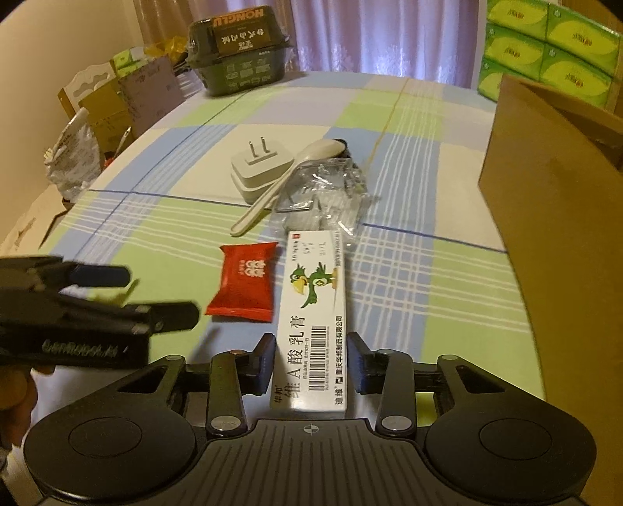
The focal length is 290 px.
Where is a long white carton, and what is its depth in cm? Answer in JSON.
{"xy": [310, 359], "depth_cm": 13.4}
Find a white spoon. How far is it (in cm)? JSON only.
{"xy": [325, 148], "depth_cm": 28.0}
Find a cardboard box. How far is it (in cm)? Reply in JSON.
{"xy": [550, 178], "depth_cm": 13.4}
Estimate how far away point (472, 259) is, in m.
0.212
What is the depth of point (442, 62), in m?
1.001
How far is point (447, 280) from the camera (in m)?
0.203
